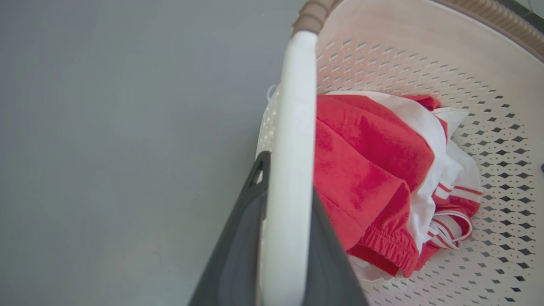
For this photo, is the spot at <97, 44> or the garment seen at <366, 161> closer to the camera?
Answer: the garment seen at <366, 161>
For this photo, is the spot at <154, 212> or the spot at <232, 91> closer to the camera?
Answer: the spot at <154, 212>
For this photo, is the spot at <425, 252> or the spot at <77, 128> closer to the camera?
Answer: the spot at <77, 128>
